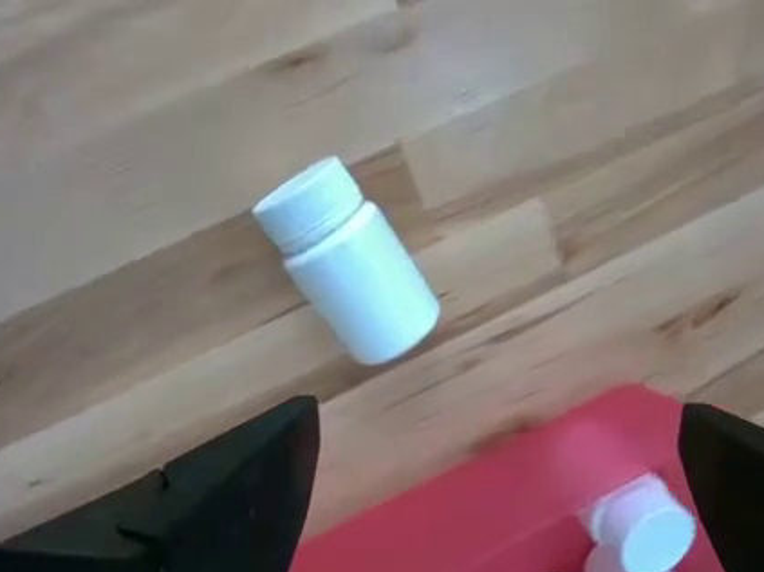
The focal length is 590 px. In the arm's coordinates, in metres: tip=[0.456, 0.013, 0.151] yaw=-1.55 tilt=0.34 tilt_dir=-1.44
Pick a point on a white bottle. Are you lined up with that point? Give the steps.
White bottle: at (349, 264)
Going straight down, the gripper lands at: (382, 295)
Gap right in the picture ≈ -0.011 m
Gap up in the picture ≈ 0.012 m
Picture right, in the arm's axes = (cos(yaw), sin(yaw)) = (cos(-1.55), sin(-1.55)) = (0.021, -1.000)
Picture up, in the arm's axes = (-sin(yaw), cos(yaw)) = (1.000, 0.021)
Move = gap right * picture right + gap up * picture up = -0.011 * (0.021, -1.000) + 0.012 * (1.000, 0.021) = (0.012, 0.011) m
Goal = tip + move = (0.456, 0.013) + (0.012, 0.011) = (0.468, 0.024) m
Length of the move = sqrt(0.012^2 + 0.011^2) = 0.016 m
Lined up (within 0.02 m)? 0.016 < 0.02, so yes
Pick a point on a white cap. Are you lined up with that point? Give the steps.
White cap: at (638, 522)
Going straight down, the gripper lands at: (382, 295)
Gap right in the picture ≈ 0.097 m
Gap up in the picture ≈ -0.098 m
Picture right, in the arm's axes = (cos(yaw), sin(yaw)) = (cos(-1.55), sin(-1.55)) = (0.021, -1.000)
Picture up, in the arm's axes = (-sin(yaw), cos(yaw)) = (1.000, 0.021)
Move = gap right * picture right + gap up * picture up = 0.097 * (0.021, -1.000) + (-0.098) * (1.000, 0.021) = (-0.096, -0.099) m
Goal = tip + move = (0.456, 0.013) + (-0.096, -0.099) = (0.360, -0.086) m
Length of the move = sqrt((-0.096)^2 + (-0.099)^2) = 0.138 m
Lined up (within 0.02 m)? 0.138 >= 0.02, so no
